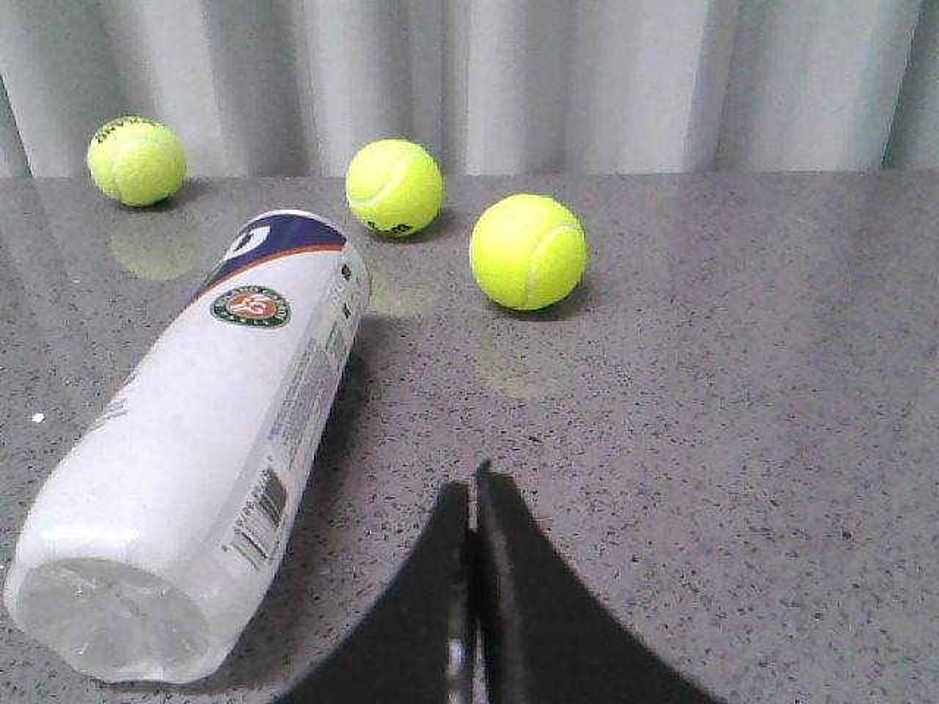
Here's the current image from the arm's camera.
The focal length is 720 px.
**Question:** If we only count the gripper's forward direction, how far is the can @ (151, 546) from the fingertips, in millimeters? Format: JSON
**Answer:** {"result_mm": 62}

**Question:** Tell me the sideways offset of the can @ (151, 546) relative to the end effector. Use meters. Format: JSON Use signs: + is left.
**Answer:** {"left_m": 0.086}

